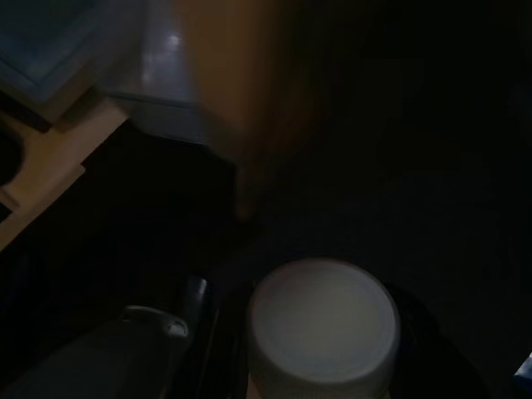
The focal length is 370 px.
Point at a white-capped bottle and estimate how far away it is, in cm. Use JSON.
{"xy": [322, 335], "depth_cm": 7.6}
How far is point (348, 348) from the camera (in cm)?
7.4
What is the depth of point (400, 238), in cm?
58.6
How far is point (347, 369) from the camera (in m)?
0.071
